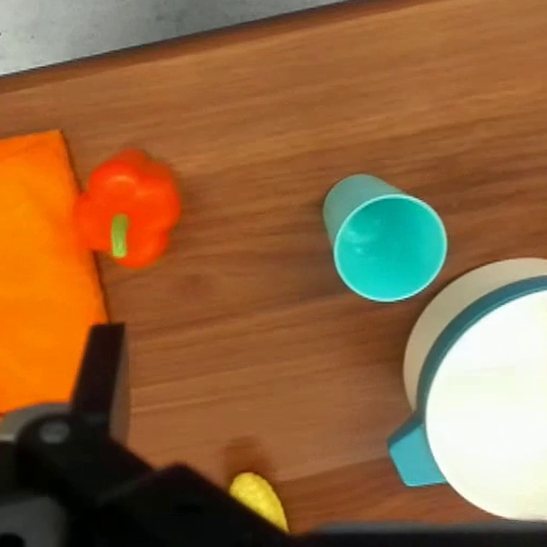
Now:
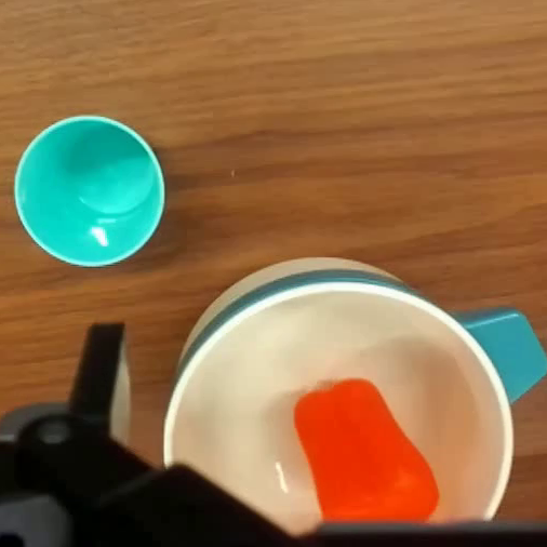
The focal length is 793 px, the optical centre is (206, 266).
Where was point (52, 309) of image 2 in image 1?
[310, 319]
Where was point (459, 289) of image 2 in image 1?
out of view
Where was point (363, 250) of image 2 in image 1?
out of view
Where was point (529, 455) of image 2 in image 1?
out of view
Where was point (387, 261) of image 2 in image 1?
out of view
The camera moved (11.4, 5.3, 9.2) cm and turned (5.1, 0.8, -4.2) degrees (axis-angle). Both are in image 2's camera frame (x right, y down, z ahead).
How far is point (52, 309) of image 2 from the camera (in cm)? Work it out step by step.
Match in image 1: (310, 319)
Lens distortion: small
With the camera's turn undone = (310, 319) rotated by (-5.1, -0.8, 4.2) degrees = (293, 397)
Disparity in x = 293 - 52 = 241 px
Pixels from centre = 293 - 206 = 87 px
Depth = (focal length × move right - pixels from centre × move ahead) / disparity = (793 × 11.4 - 87 × 9.2) / 241 = (9040.2 - 800.4) / 241 = 8239.8 / 241 = 34.2 cm
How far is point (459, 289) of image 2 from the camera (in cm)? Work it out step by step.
Match in image 1: out of view, so can't triangulate
Depth ≈ 33.9 cm
